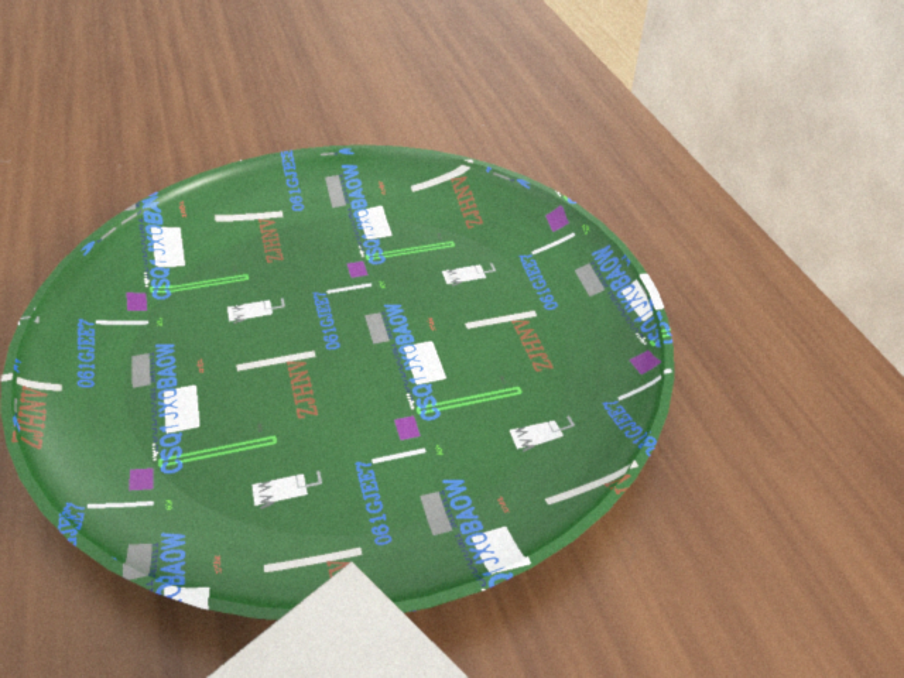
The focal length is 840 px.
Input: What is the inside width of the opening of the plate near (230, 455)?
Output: ~23 centimetres.
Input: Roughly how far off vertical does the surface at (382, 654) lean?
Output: ~90°.
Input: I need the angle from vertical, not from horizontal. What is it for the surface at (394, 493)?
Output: ~90°.
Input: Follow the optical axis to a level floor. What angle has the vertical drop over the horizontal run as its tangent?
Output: ~45°.
